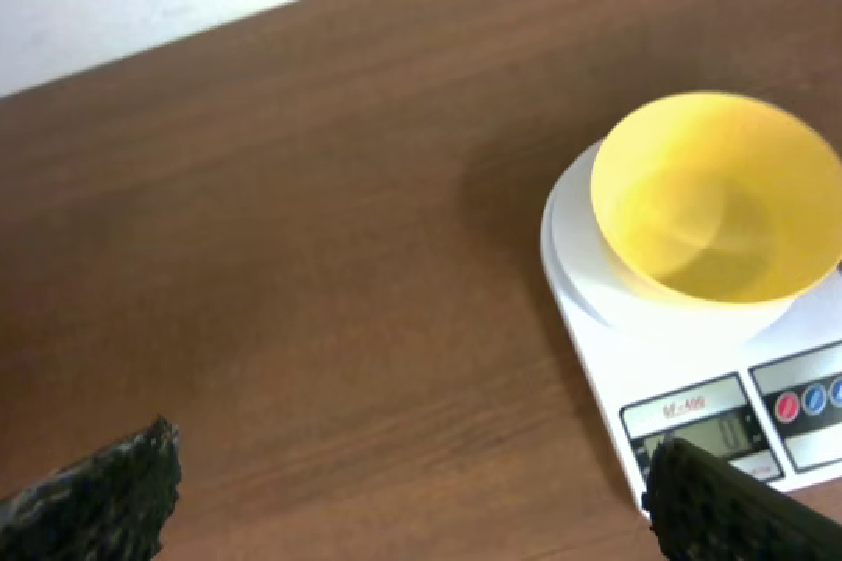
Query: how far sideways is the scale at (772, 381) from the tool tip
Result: right: 18.8 centimeters
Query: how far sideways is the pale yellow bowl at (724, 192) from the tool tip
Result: right: 17.3 centimeters
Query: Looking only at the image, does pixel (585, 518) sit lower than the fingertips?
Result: yes
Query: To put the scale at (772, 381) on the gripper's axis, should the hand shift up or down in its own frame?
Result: down
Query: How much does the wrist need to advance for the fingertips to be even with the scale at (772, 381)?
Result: 14.7 centimeters
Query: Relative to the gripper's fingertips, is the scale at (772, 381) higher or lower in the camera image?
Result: higher
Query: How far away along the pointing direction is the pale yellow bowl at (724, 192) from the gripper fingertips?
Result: 21.0 centimeters
